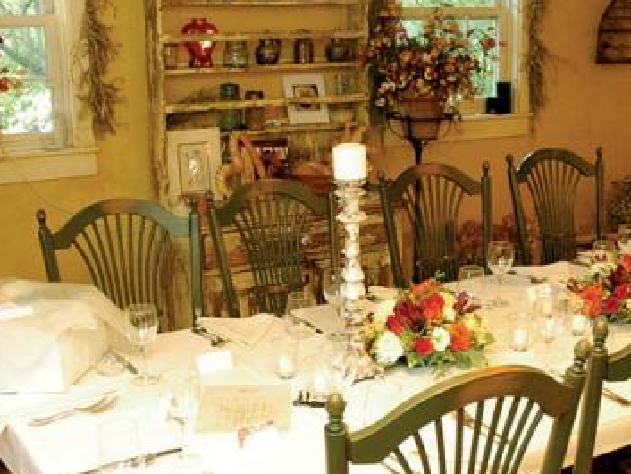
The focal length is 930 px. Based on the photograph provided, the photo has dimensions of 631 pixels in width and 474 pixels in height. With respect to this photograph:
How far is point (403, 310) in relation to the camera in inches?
87.7

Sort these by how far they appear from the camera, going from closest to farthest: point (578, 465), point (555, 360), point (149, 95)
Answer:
1. point (578, 465)
2. point (555, 360)
3. point (149, 95)

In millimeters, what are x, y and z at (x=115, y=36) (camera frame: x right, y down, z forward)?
(-774, -781, 3688)

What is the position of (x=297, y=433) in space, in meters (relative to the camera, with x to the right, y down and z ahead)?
(-0.03, 0.41, 1.95)

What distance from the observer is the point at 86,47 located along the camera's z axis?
363 cm

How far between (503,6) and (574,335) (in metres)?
2.65

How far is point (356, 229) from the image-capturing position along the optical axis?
229 centimetres

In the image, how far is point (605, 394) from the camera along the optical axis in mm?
2068

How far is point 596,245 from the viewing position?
2844 mm

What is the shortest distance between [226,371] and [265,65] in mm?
1915

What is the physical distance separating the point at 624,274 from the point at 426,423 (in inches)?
51.5

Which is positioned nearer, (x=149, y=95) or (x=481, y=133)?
(x=149, y=95)

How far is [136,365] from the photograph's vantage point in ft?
7.62

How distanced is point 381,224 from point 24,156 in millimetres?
1439

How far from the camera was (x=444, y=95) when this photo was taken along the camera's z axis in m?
3.99

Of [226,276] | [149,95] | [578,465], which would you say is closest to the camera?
[578,465]

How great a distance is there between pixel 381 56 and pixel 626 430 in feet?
7.83

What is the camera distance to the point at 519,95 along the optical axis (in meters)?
4.69

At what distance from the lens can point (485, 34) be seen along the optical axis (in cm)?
460

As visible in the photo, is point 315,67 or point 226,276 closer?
point 226,276

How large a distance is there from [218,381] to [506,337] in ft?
2.54

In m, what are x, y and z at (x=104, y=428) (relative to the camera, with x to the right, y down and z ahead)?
(-0.43, 0.39, 1.99)

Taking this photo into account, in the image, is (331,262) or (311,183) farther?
(311,183)
